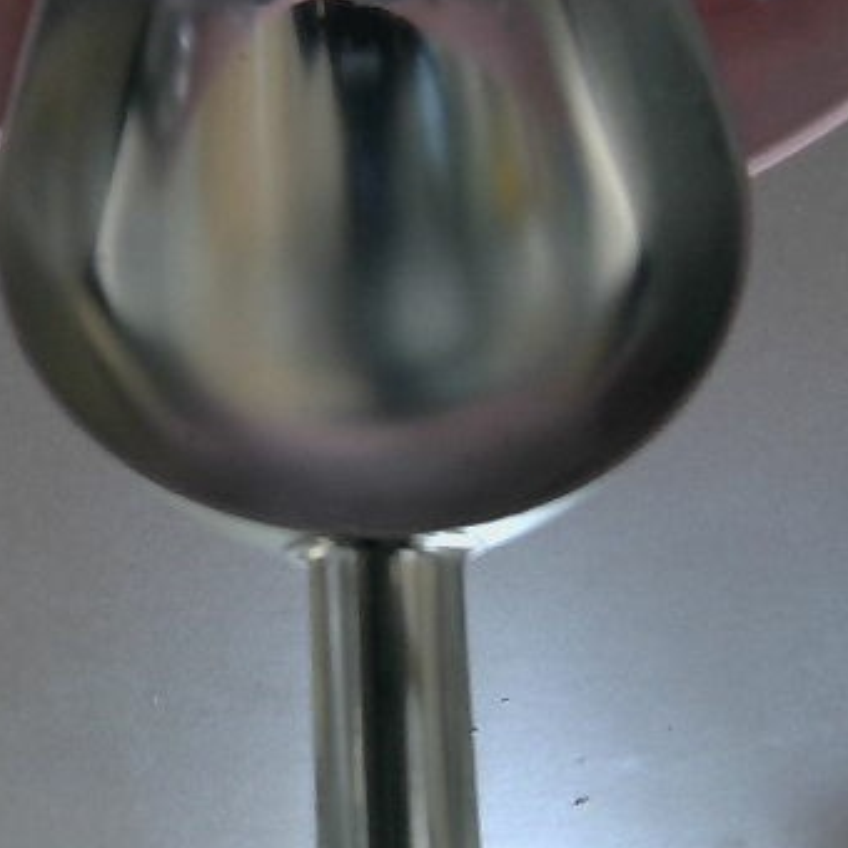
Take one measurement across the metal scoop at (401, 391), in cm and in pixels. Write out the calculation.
Real size ≈ 8.1 cm
Endpoints: (56, 391), (684, 391)
Apparent size = 684 − 56 = 628 px
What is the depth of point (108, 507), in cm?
36.8
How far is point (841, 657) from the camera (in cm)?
43.5
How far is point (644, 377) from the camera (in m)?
0.147
